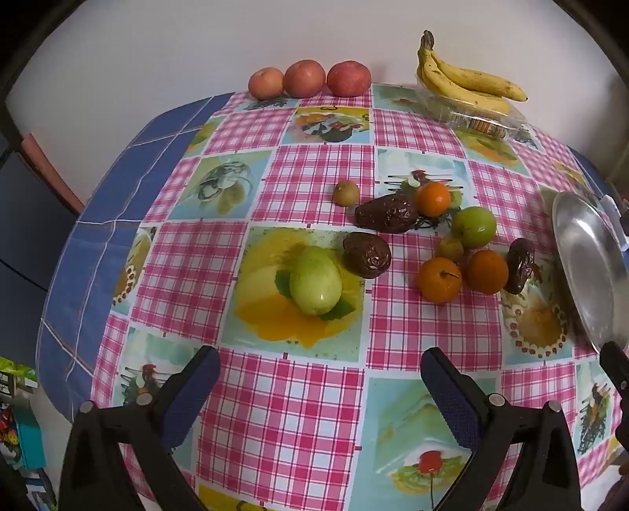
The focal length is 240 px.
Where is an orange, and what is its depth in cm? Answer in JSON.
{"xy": [437, 281], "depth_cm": 16.3}
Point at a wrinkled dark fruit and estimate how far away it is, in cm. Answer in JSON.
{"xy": [368, 252], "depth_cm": 17.5}
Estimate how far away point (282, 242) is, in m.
0.219
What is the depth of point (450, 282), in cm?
16.1
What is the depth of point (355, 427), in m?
0.149
